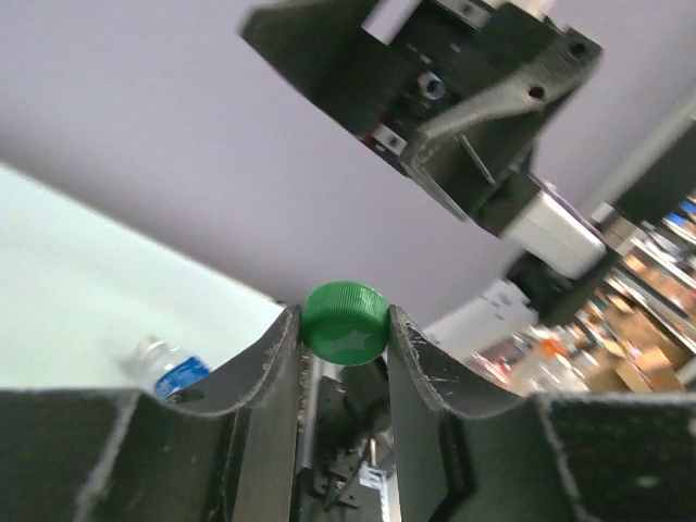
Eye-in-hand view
Prompt: How far from the camera would you say the green cap @ x=346, y=326 is?
Response: 13.1 centimeters

Prompt: i need the depth for the point at x=29, y=336
Response: 47.1 centimeters

Prompt: Checking: how far is the point at x=628, y=350 from my camera right now?
Response: 292.3 centimeters

Prompt: Let me know the depth of the point at x=405, y=353.
Response: 10.5 centimeters

Prompt: Would you say the point at x=297, y=181 or the point at x=244, y=424 is farther from the camera?
Response: The point at x=297, y=181

